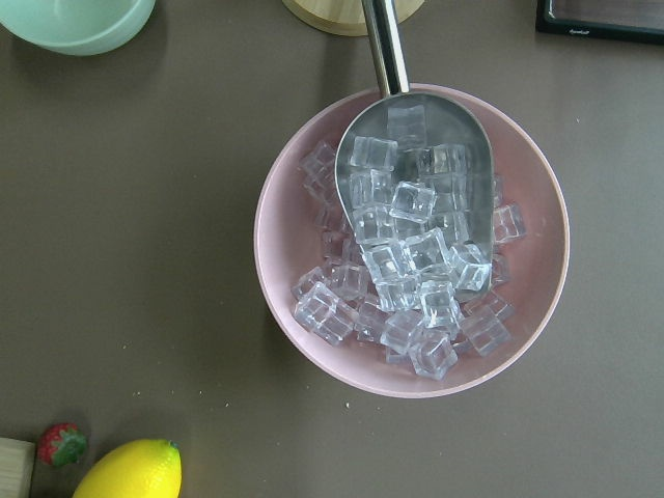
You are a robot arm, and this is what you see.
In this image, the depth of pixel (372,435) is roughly 39.0 centimetres.
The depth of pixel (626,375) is 39.2 centimetres.
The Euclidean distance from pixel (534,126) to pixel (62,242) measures 41.1 centimetres.
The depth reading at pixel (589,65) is 41.0 centimetres.
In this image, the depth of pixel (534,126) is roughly 40.7 centimetres.
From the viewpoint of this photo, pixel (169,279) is 40.1 centimetres away.
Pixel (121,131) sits 41.0 centimetres from the camera.
